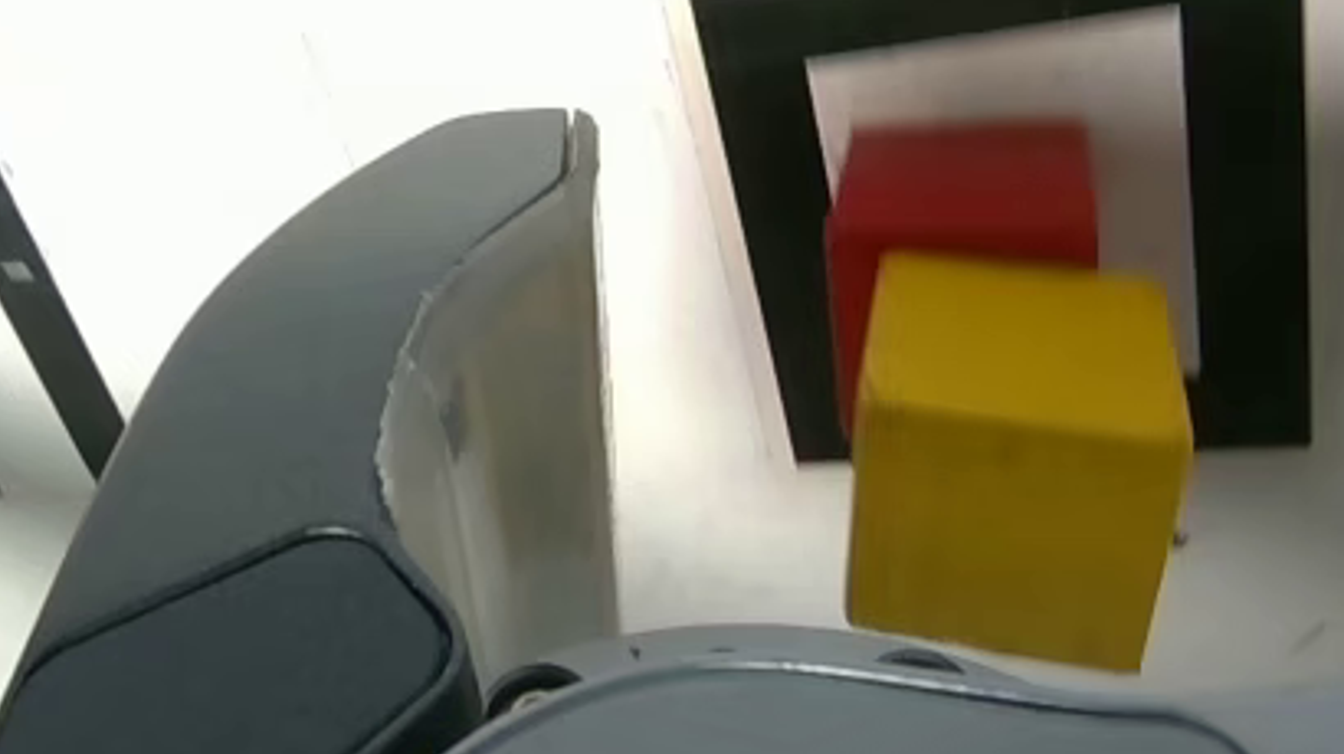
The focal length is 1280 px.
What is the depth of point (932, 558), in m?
0.176
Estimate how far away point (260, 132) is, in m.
0.269
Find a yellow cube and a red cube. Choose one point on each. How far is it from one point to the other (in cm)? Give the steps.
Yellow cube: at (1024, 447), depth ≈ 16.3 cm
Red cube: at (994, 191), depth ≈ 20.2 cm
Gap across the image ≈ 3.5 cm
Depth gap = 20.2 − 16.3 = 3.9 cm
Straight-line distance = √(gap across the image² + depth gap²) = √(3.5² + 3.9²) = 5.2 cm
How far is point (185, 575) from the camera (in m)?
0.073
